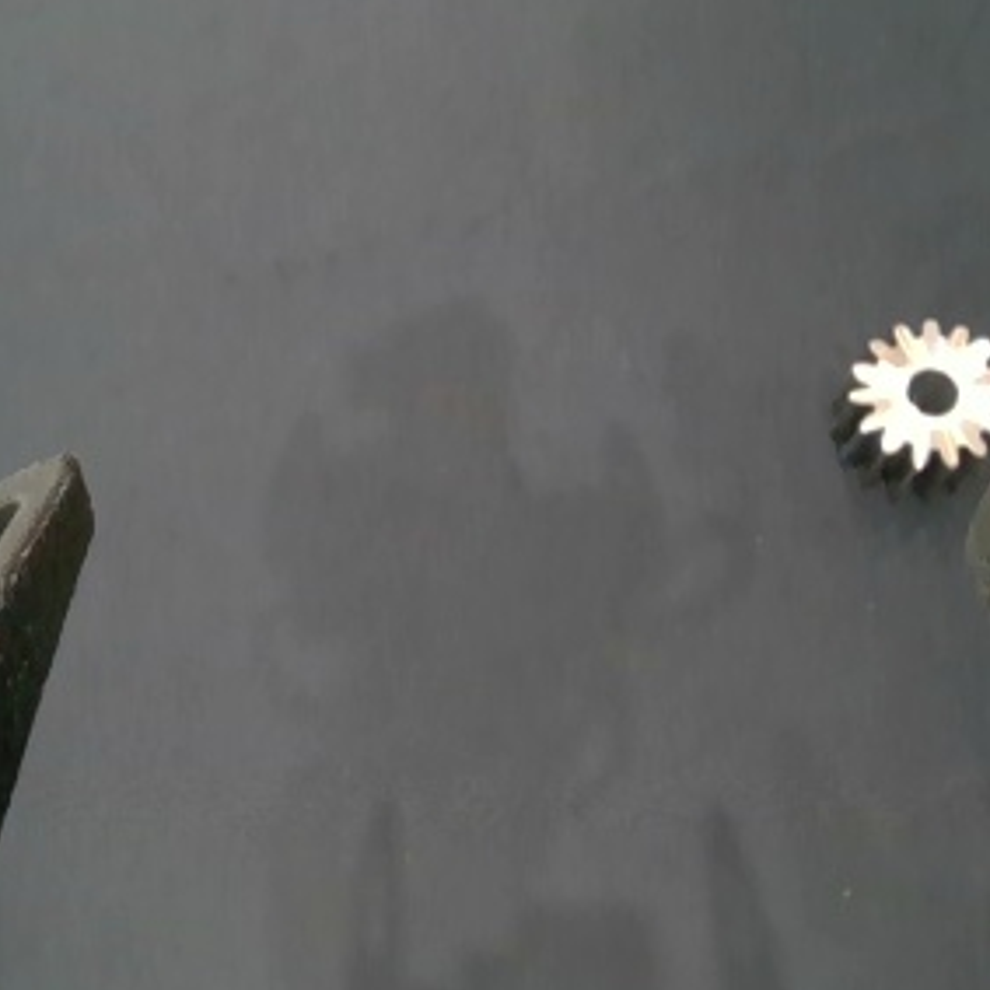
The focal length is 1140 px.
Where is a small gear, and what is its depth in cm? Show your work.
Position in the image: (921, 407)
Endpoints: (891, 483), (962, 327)
Apparent size = sqrt((962 - 891)^2 + (483 - 327)^2) = 171 px
True size: about 5.4 cm
Distance from the camera = focal length * true size / apparent size = 1140 * 5.4 / 171 = 36.0 cm
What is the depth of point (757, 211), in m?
0.41
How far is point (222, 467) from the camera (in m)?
0.41
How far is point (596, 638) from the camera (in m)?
0.38
